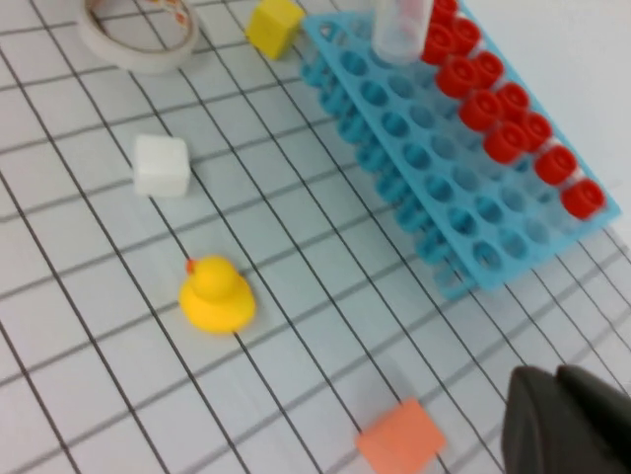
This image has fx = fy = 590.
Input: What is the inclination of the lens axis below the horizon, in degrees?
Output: 52
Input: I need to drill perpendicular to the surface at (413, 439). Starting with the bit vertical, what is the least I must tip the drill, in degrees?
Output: 2
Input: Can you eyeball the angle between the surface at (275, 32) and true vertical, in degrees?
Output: 3
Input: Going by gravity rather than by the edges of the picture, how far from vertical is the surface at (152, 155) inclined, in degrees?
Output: 87
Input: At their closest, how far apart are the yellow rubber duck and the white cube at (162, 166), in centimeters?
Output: 6.5
